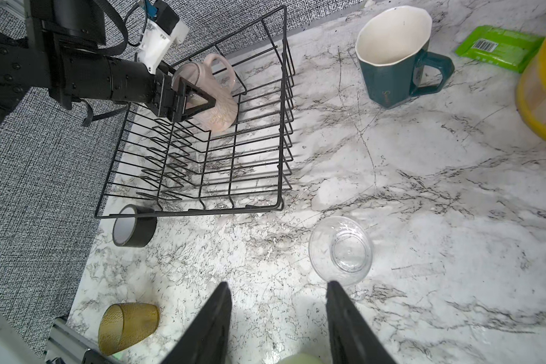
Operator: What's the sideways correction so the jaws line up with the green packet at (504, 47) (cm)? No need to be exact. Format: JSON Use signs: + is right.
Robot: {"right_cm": 31}
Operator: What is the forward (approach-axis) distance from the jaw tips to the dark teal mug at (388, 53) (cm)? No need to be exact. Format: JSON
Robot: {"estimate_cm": 29}
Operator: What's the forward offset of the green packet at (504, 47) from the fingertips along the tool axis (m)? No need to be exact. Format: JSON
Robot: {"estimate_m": 0.27}
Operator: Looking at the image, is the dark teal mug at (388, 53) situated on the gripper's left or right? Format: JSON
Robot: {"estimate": "right"}
